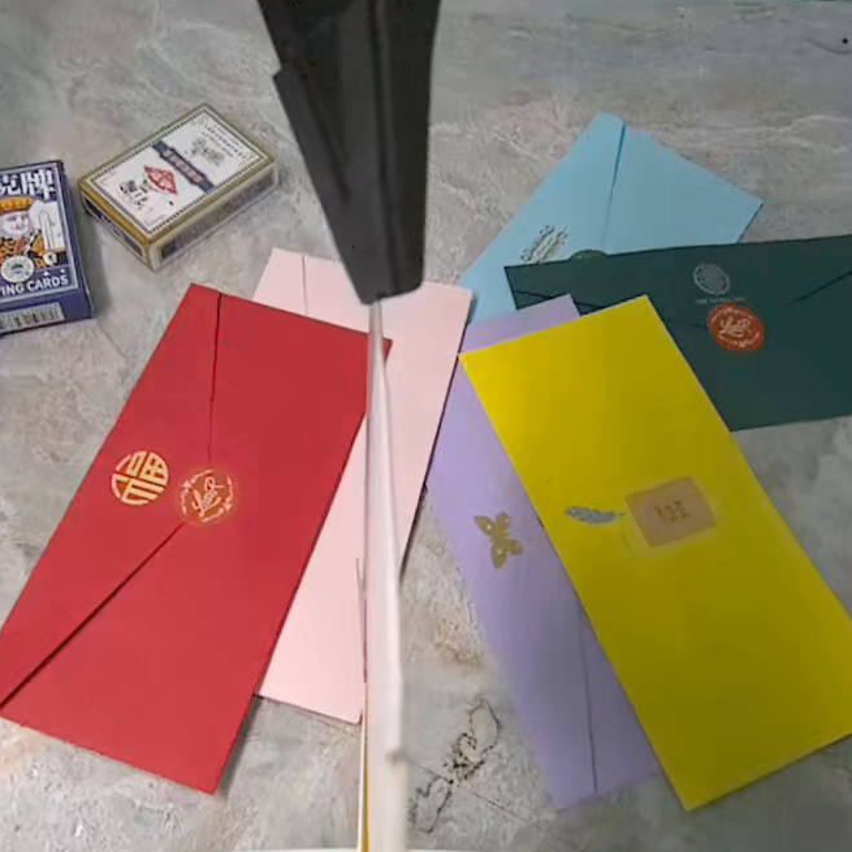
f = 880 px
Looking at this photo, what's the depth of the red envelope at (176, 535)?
About 15.2 inches.
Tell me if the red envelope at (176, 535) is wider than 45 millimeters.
Yes.
